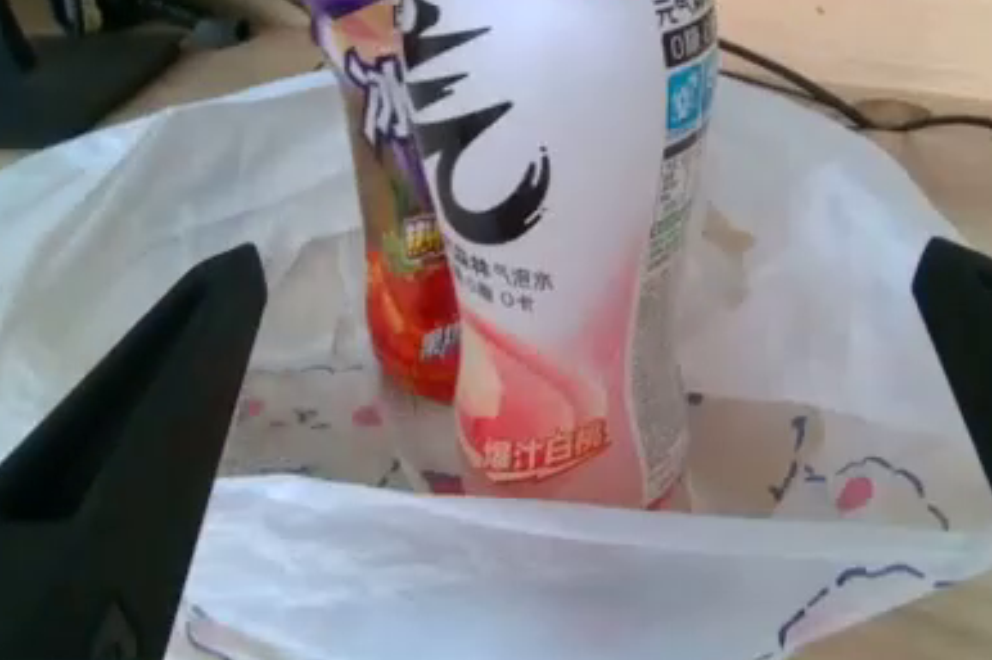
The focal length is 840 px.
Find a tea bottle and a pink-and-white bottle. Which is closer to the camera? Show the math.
Tea bottle: at (368, 124), depth ≈ 24.4 cm
Pink-and-white bottle: at (564, 175), depth ≈ 15.7 cm
Comparison: 15.7 < 24.4
Closer: pink-and-white bottle
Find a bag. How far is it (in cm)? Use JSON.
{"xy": [26, 355], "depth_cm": 27.2}
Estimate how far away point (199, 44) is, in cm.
64.9
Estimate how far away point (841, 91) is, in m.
0.519
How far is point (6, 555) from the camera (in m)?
0.069
